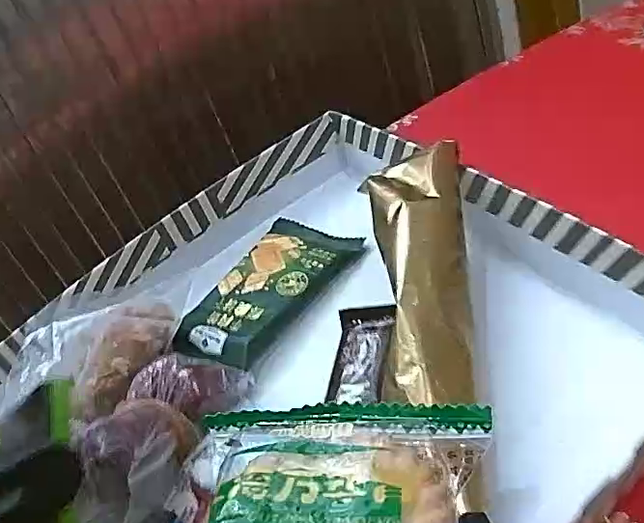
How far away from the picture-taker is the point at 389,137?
27.3cm

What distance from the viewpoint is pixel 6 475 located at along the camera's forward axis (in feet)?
0.404

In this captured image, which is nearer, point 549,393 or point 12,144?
point 549,393

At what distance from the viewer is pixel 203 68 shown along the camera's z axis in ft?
1.630

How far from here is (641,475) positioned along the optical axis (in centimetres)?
15.6

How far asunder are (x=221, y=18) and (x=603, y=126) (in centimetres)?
33.3

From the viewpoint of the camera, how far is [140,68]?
0.465 m

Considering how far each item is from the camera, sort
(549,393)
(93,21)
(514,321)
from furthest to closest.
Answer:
(93,21) > (514,321) > (549,393)

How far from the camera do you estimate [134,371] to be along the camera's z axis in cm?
22.1

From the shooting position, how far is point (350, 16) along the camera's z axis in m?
0.557

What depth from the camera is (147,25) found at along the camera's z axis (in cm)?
45.2

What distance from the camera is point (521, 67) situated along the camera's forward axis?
37.9cm

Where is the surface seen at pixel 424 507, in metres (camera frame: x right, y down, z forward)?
(0.019, 0.044, 0.101)

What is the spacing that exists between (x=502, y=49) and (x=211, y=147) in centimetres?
38.8

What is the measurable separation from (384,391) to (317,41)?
0.451 m

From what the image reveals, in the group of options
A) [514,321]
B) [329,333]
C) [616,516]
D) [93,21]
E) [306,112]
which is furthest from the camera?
[306,112]

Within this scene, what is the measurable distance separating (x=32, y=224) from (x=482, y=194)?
0.381m

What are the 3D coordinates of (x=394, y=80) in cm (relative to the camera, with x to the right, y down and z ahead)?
(7.7, -19.7, 61.8)

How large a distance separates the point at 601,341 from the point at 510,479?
0.064 meters

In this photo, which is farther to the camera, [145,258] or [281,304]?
[145,258]

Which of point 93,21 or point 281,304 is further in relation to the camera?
point 93,21

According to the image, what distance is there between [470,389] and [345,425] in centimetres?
6.8

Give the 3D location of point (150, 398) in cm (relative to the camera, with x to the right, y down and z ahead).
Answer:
(-6.0, 4.6, 19.6)
